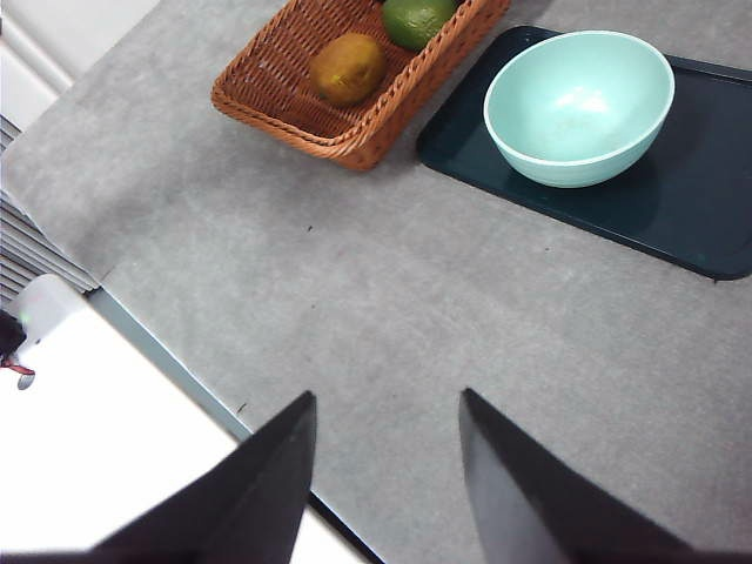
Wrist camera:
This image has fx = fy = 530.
Between the plate at column 693, row 176 and the green fruit at column 420, row 19, the nearer to the camera turns out to be the plate.
Seen from the camera, the basket at column 307, row 99 lies at a depth of 53.0 centimeters.
Measured from the camera, the farther of the desk at column 388, row 295 and the golden fruit at column 347, row 66 is the golden fruit.
